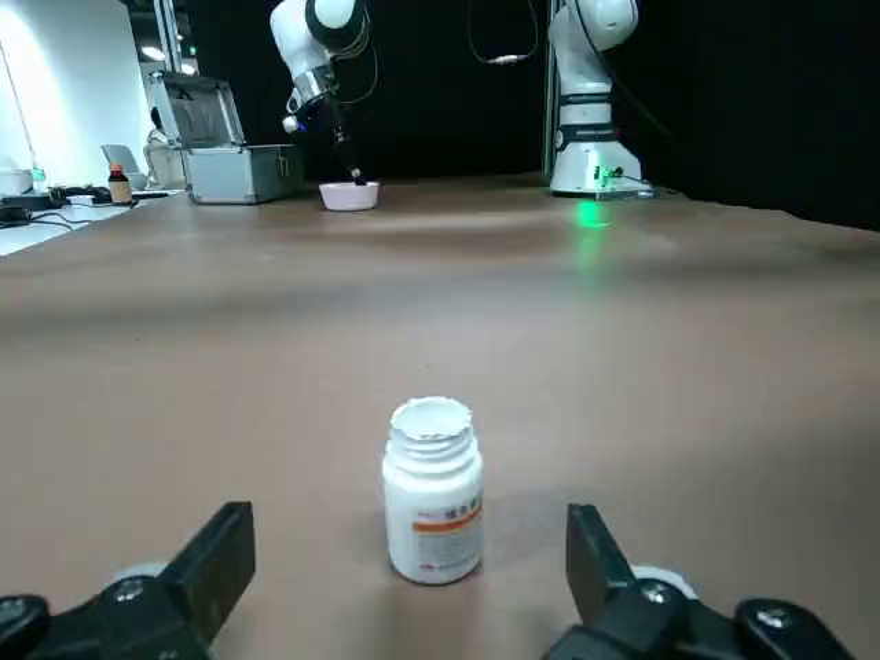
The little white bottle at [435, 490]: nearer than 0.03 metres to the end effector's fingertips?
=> Yep
